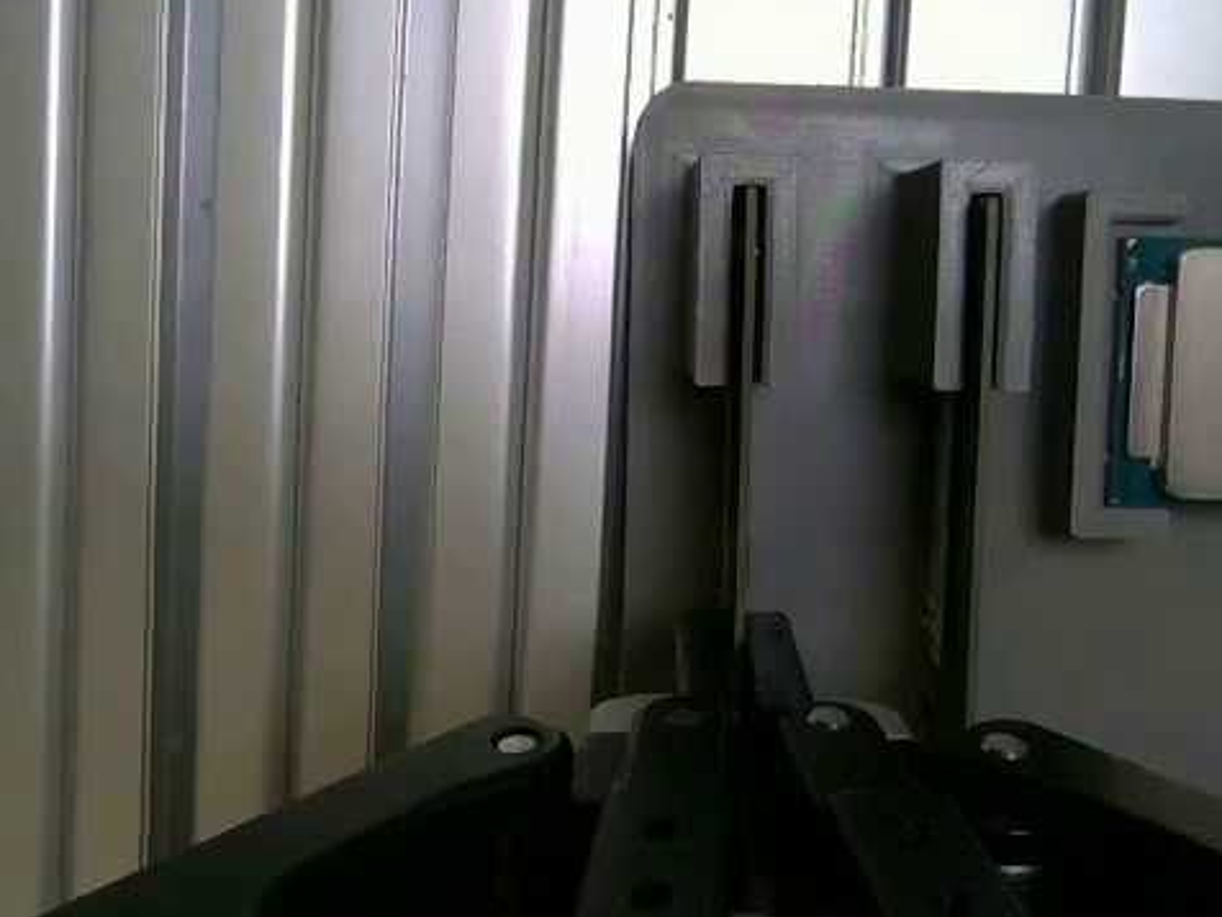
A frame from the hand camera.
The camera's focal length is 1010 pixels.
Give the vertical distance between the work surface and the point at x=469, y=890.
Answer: about 86 mm
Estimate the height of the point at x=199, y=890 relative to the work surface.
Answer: about 104 mm
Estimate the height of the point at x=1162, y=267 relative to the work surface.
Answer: about 21 mm
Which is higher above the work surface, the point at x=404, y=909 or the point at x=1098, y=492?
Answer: the point at x=404, y=909
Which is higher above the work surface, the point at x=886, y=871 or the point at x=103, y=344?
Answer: the point at x=886, y=871
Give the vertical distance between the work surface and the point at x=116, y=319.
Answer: about 0 mm
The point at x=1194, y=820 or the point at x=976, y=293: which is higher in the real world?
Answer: the point at x=1194, y=820
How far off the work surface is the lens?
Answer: about 180 mm
